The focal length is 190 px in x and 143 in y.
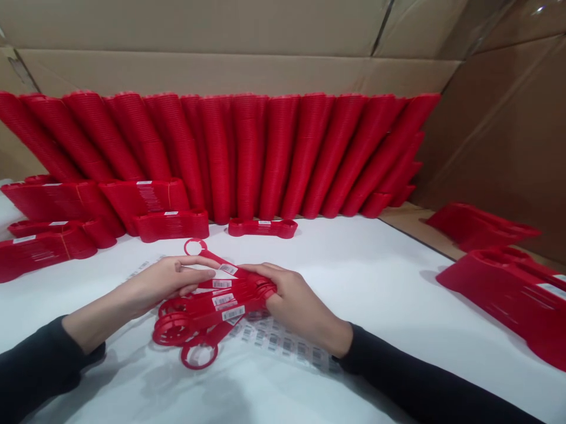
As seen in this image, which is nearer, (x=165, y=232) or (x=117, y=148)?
(x=117, y=148)

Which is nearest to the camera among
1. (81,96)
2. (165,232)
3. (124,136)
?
(81,96)

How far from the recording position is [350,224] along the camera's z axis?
53.3 centimetres

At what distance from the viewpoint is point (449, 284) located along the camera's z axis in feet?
1.245

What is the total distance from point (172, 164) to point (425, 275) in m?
0.526

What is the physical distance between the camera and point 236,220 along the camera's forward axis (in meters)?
0.394

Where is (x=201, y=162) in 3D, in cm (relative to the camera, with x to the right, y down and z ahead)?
(-16.2, -13.4, 34.9)

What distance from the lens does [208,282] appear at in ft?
0.787

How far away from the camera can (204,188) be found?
15.01 inches

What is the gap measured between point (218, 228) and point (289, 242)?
0.168 metres

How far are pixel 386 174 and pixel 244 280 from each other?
0.442 metres

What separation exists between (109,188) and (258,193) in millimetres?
305

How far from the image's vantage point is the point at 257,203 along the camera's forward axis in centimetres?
45.9

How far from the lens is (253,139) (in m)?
0.346

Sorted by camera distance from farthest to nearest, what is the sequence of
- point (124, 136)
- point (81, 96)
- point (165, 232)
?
1. point (165, 232)
2. point (124, 136)
3. point (81, 96)

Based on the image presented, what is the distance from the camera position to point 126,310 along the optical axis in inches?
5.84

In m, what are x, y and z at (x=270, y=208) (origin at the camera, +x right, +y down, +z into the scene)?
(-0.034, -0.011, 0.472)

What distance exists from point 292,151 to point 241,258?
306 millimetres

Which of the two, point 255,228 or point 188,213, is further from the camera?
point 255,228

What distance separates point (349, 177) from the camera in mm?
489

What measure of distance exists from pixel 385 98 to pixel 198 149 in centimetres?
35.2

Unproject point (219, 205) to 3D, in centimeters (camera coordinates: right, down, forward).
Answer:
(-14.7, -2.1, 41.4)
